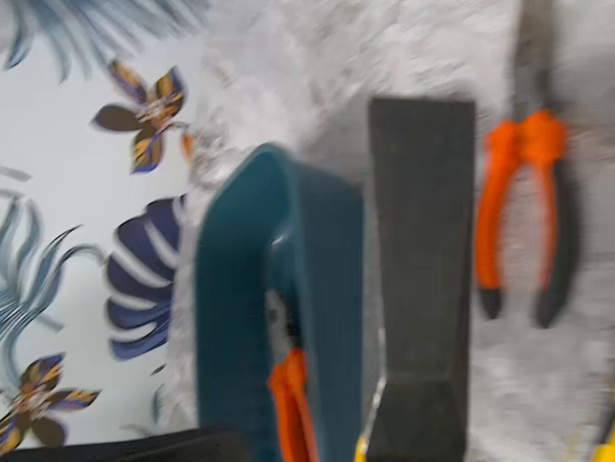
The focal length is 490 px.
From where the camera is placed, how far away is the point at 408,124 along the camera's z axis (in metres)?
0.07

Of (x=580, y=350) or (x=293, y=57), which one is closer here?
(x=580, y=350)

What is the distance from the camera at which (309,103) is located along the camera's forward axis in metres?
0.43

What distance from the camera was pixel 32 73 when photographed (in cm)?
64.0

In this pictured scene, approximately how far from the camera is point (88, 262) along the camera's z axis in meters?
0.68

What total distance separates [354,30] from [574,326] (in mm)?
272

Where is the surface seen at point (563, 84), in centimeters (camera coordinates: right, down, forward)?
(12.4, -6.7, 22.3)

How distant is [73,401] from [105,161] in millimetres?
278

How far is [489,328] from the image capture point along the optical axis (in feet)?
0.80

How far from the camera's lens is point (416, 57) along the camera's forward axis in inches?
12.62

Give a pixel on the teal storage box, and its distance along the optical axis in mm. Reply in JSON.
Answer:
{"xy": [232, 282], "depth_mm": 448}

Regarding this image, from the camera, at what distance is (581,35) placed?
0.22m

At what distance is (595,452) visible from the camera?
0.18 metres

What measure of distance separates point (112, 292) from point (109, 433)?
17.2 cm

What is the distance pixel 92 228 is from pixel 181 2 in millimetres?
292

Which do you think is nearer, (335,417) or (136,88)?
(335,417)

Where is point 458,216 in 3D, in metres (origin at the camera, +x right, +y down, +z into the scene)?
(0.020, -0.002, 0.062)

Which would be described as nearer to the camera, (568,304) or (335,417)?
(568,304)
